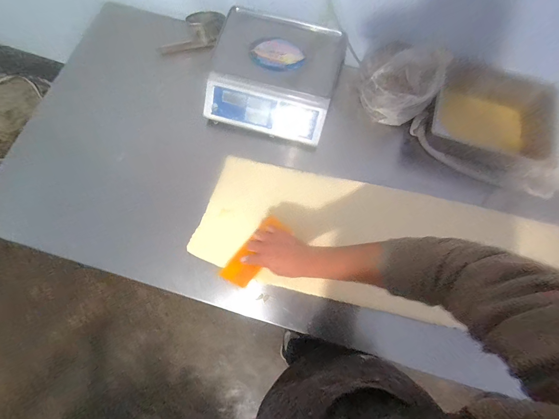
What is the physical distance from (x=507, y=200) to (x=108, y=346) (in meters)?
1.803

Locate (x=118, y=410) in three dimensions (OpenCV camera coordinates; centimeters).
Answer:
(-78.5, 98.0, 134.8)

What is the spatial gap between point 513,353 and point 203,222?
2.073ft

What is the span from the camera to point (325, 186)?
76.6 cm

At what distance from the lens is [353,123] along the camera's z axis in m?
0.848

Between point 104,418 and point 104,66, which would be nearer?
point 104,66

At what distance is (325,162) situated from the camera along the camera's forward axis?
94.6 cm

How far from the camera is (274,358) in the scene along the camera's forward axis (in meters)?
1.381

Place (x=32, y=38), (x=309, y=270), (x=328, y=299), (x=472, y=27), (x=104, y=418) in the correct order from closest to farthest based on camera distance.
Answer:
(x=309, y=270) < (x=328, y=299) < (x=472, y=27) < (x=104, y=418) < (x=32, y=38)

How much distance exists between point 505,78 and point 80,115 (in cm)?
127.5

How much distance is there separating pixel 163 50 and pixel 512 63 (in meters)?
0.995

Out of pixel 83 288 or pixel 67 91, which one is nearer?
pixel 67 91

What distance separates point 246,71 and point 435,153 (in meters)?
0.590

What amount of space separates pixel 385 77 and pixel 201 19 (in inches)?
21.97

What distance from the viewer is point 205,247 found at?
71.5cm

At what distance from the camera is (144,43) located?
87.7 cm

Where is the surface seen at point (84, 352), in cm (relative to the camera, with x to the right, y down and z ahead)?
(-99.6, 72.8, 141.1)

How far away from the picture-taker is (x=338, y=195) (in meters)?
0.768

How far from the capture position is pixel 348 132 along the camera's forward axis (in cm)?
87.1

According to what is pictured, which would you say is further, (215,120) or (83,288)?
(83,288)

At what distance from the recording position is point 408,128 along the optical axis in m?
0.824

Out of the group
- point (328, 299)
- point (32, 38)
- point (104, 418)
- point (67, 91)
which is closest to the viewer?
point (328, 299)

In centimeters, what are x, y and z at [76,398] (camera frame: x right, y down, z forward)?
(-100.8, 93.6, 137.3)
